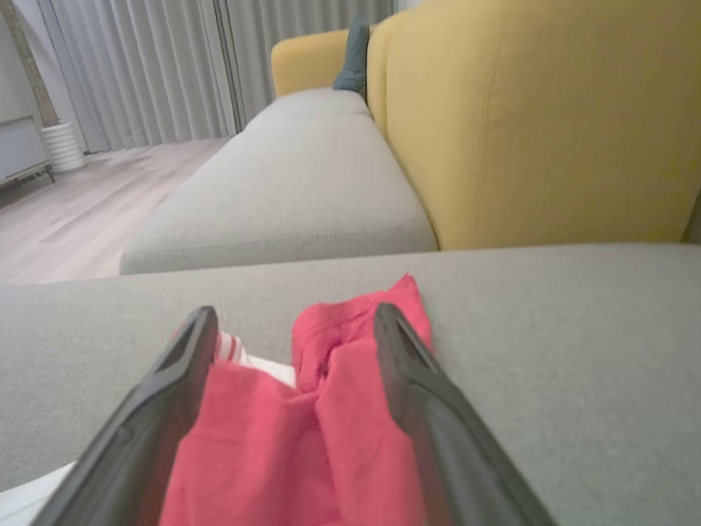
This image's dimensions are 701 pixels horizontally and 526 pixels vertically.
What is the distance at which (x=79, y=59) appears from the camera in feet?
10.831

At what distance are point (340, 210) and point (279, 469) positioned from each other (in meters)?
0.536

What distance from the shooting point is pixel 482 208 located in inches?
22.77

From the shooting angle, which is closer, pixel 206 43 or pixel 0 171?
pixel 0 171

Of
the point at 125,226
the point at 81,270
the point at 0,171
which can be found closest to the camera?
the point at 81,270

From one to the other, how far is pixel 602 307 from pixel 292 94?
2591mm

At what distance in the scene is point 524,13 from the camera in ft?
1.551

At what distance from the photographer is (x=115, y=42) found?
3.271 meters

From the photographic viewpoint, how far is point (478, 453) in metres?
0.068

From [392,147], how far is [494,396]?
112.0 cm

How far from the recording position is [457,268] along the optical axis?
42.4 centimetres

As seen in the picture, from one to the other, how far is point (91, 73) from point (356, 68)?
2719mm

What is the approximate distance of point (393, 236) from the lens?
2.129 feet

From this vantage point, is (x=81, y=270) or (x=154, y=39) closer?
(x=81, y=270)

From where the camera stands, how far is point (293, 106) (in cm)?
198.4

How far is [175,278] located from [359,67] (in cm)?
214.9

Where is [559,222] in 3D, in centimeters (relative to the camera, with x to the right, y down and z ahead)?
(27.2, -5.3, 56.3)

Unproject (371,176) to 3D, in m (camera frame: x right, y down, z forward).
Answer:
(0.039, -0.172, 0.814)

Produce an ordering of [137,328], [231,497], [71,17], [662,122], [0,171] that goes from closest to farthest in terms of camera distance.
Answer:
[231,497] < [137,328] < [662,122] < [0,171] < [71,17]

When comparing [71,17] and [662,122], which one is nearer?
[662,122]

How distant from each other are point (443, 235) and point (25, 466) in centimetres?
60.9

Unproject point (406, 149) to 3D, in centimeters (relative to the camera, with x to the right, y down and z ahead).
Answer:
(13.4, -28.1, 102.3)

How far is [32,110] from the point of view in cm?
291.2
